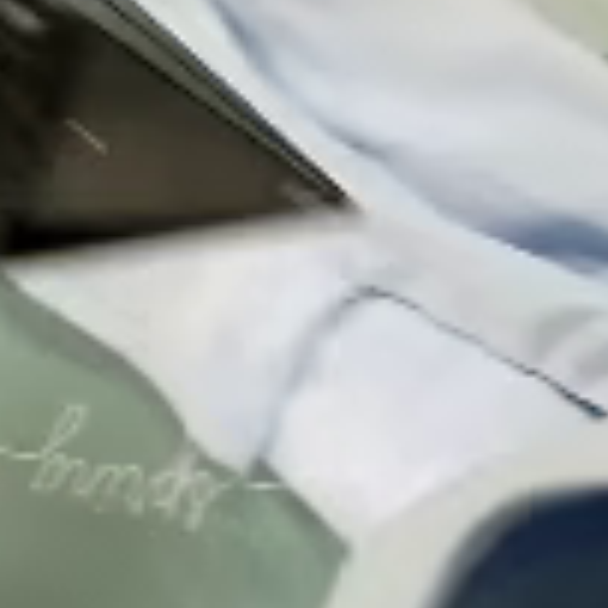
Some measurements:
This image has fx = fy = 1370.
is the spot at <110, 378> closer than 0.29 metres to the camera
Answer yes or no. no
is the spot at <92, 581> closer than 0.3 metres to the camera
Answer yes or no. no
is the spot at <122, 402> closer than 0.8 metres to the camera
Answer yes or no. yes
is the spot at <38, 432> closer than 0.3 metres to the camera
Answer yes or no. no
